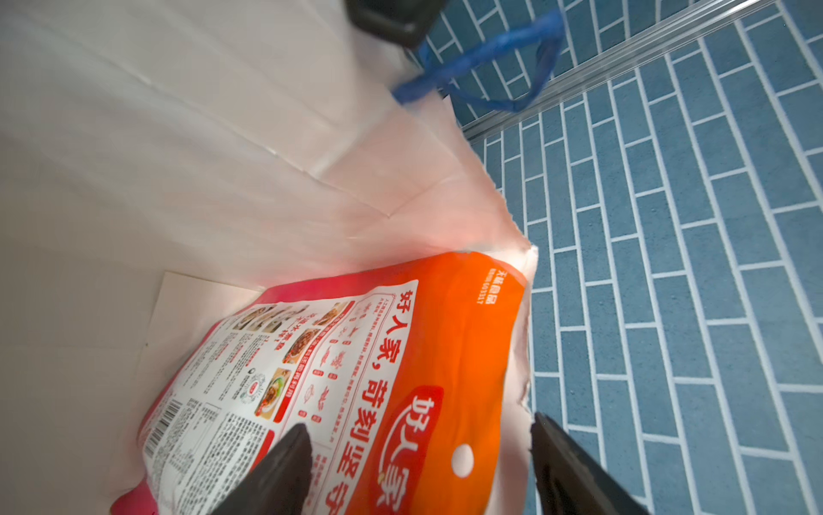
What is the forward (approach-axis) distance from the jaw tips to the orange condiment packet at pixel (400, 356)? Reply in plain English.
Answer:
The axial distance from the jaws to the orange condiment packet at pixel (400, 356) is 0.9 in.
